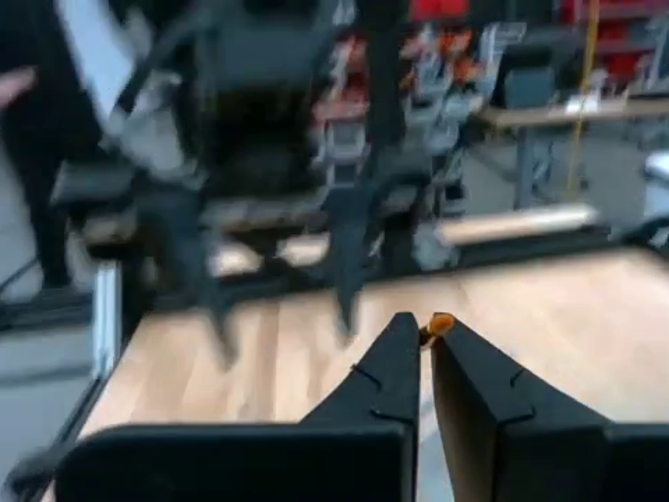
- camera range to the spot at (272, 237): 0.26 m
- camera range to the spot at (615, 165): 3.45 m
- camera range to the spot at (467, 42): 1.97 m
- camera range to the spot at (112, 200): 0.21 m
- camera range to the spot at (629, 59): 3.24 m
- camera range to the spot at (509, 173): 3.57 m
